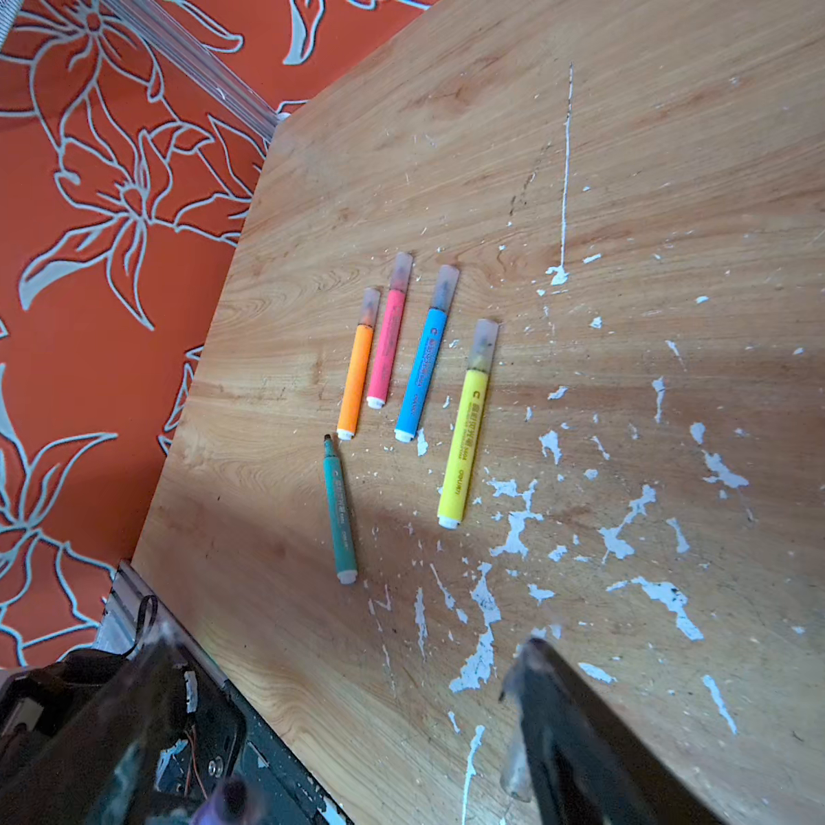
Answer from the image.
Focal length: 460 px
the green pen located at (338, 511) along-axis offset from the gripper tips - 9.1in
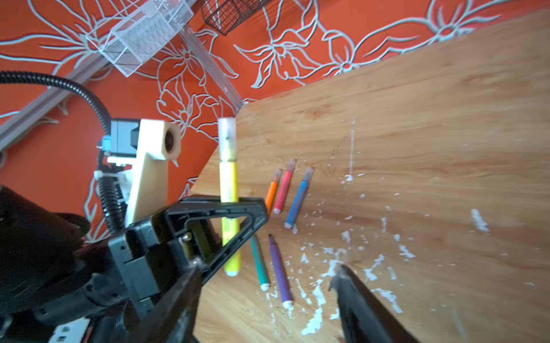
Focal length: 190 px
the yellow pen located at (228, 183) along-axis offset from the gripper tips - 3.2in
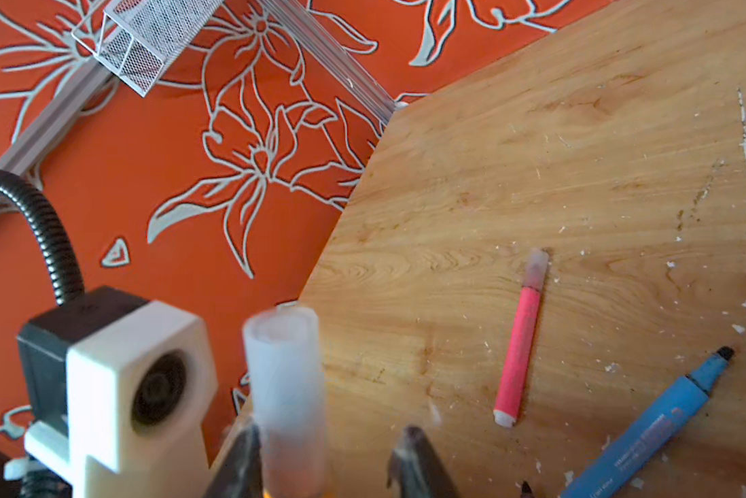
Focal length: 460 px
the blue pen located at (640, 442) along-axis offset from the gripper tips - 3.9in
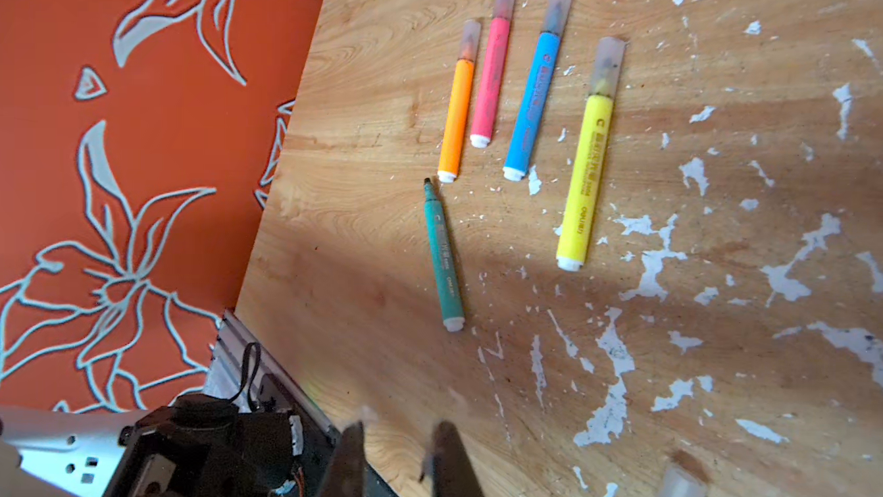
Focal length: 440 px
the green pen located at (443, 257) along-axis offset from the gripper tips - 8.6in
